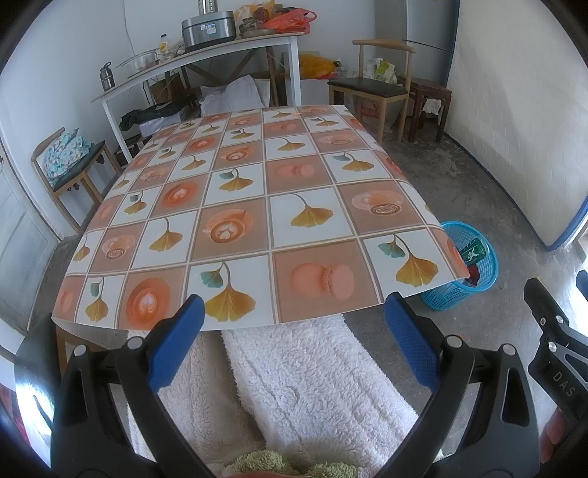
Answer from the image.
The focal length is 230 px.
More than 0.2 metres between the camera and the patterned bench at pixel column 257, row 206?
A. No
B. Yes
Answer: B. Yes
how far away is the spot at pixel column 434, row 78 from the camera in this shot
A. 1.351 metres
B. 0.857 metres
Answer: A. 1.351 metres
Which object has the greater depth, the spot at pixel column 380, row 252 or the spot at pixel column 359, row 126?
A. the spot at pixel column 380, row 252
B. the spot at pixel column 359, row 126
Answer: B. the spot at pixel column 359, row 126
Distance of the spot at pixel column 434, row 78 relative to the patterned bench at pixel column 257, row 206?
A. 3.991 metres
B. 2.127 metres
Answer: B. 2.127 metres
